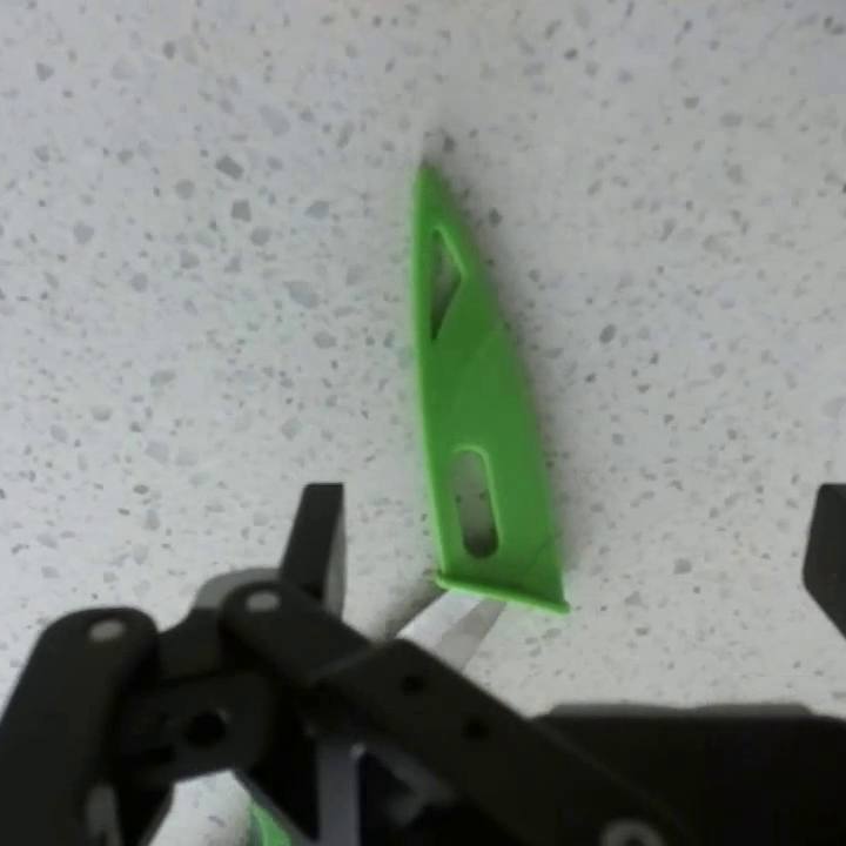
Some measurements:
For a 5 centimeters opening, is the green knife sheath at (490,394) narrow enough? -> yep
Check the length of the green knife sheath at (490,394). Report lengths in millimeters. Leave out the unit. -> 89
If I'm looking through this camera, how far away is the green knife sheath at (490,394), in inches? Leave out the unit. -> 7.1
